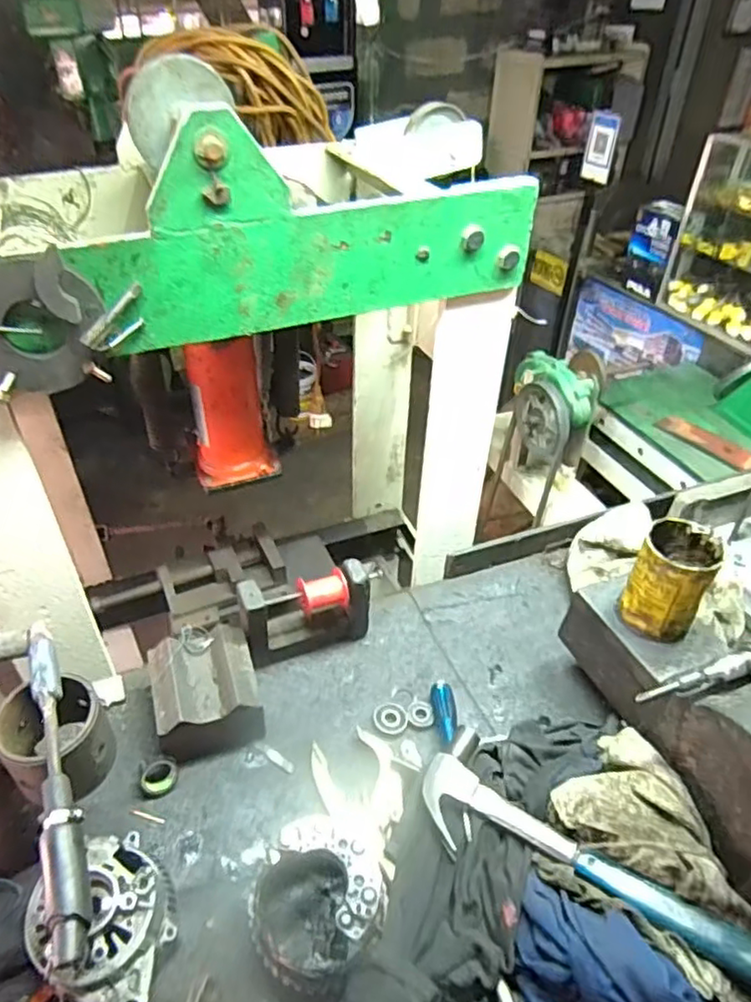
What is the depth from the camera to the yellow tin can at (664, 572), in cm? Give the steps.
Edge pixels: (697, 524), (640, 636)
Actual size across the line of sight ~ 13.5 cm
Apparent size = sqrt((697 - 640)**2 + (636 - 524)**2) = 126 px
Focal length ~ 630 px
Distance = focal length * actual size / apparent size = 630 * 13.5 / 126 = 67.5 cm
